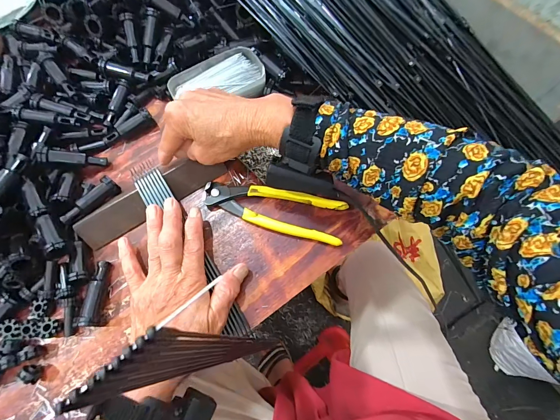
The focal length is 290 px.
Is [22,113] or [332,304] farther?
[332,304]

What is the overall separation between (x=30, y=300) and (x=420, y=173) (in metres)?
0.39

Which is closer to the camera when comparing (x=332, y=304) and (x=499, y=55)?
(x=499, y=55)

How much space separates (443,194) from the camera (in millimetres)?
215

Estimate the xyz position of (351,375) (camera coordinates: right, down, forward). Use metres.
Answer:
(0.114, 0.265, 0.463)

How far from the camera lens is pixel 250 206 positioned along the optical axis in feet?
1.16

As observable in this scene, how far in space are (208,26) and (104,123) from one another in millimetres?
193

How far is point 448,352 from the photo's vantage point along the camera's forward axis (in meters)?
0.47

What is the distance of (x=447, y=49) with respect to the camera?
0.34m

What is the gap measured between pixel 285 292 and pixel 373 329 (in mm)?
250

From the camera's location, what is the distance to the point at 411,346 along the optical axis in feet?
1.48

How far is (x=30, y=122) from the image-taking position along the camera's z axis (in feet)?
1.12

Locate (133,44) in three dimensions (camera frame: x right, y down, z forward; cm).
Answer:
(-19.5, -22.1, 38.6)

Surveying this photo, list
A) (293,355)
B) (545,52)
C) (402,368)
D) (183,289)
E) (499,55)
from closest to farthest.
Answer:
(183,289)
(545,52)
(499,55)
(402,368)
(293,355)

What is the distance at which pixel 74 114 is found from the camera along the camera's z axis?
35.6 centimetres

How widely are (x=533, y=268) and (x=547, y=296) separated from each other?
0.052 ft

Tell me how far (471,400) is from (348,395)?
17.8 centimetres

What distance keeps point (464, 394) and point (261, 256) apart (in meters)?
0.38

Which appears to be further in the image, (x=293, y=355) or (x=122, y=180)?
(x=293, y=355)

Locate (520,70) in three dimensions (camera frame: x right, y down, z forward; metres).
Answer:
(0.301, -0.175, 0.361)

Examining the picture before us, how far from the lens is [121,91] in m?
0.38

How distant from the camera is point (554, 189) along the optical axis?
0.18 metres

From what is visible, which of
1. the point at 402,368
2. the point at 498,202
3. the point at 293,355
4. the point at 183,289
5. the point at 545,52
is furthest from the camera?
the point at 293,355
